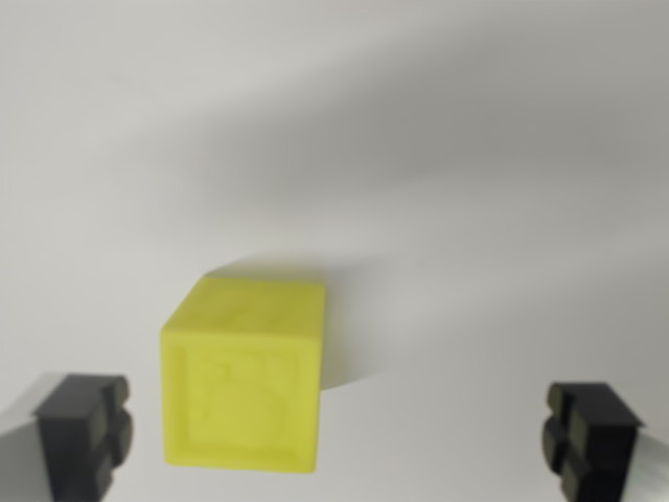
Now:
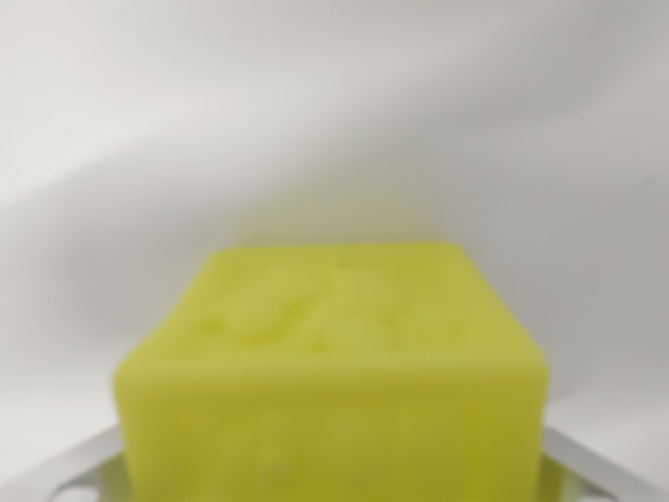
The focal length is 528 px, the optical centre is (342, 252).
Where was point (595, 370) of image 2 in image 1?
[396, 359]
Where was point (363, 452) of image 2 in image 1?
[248, 376]
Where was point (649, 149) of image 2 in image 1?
[421, 249]
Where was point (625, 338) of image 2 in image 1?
[411, 343]
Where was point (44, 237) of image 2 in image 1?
[109, 267]
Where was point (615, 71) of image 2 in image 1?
[403, 211]
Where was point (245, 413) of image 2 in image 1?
[203, 358]
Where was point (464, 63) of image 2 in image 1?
[330, 200]
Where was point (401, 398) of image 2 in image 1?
[264, 357]
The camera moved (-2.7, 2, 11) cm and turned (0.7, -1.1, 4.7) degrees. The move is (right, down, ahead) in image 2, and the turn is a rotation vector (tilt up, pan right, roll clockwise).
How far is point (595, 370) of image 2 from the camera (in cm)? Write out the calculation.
Match in image 1: (396, 359)
Lens distortion: small
With the camera's turn undone = (396, 359) rotated by (-0.7, 1.1, -4.7) degrees = (415, 361)
Disparity in x = 415 − 595 = -180 px
Pixels from centre = 415 − 342 = 73 px
Depth = (focal length × move right − pixels from centre × move ahead) / disparity = (528 × (-2.7) − 73 × 11) / (-180) = (-1425.6 − 803) / (-180) = -2228.6 / (-180) = 12.4 cm
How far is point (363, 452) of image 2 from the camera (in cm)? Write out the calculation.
Match in image 1: (248, 376)
Lens distortion: small
With the camera's turn undone = (248, 376) rotated by (-0.7, 1.1, -4.7) degrees = (269, 389)
Disparity in x = 269 − 363 = -94 px
Pixels from centre = 269 − 342 = -73 px
Depth = (focal length × move right − pixels from centre × move ahead) / disparity = (528 × (-2.7) − (-73) × 11) / (-94) = (-1425.6 − (-803)) / (-94) = -622.6 / (-94) = 6.6 cm
